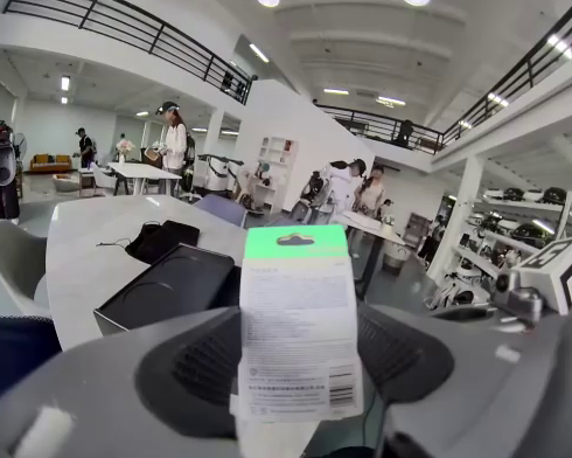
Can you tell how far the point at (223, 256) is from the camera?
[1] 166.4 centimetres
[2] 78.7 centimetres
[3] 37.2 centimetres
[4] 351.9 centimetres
3
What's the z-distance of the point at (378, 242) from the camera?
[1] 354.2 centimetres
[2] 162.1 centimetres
2
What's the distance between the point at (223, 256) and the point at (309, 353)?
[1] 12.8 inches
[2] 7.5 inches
1
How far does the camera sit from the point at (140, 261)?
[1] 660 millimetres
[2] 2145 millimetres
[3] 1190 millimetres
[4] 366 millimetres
4
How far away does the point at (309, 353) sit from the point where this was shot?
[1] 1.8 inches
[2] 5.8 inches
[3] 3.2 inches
3
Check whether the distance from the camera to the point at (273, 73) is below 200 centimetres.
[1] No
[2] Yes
1
